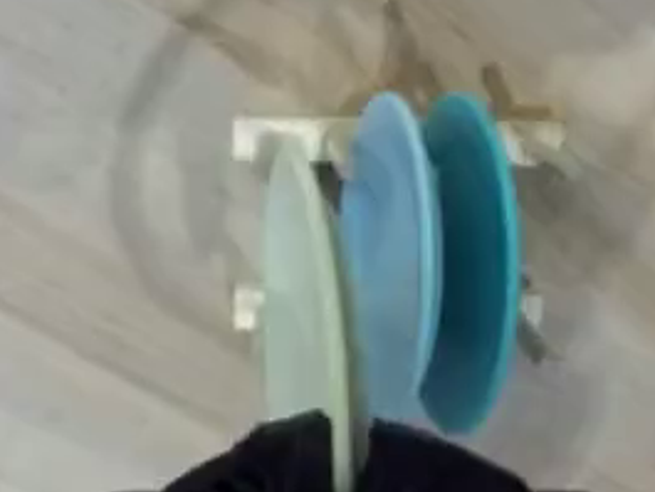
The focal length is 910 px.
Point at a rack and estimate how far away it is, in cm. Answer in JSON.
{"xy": [253, 137], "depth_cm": 33.6}
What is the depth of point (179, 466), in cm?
40.4
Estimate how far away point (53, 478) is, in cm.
40.3
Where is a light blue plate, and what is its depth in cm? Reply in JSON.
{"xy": [386, 255], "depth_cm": 29.5}
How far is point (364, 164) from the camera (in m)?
0.316
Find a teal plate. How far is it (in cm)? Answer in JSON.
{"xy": [473, 255], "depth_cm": 27.5}
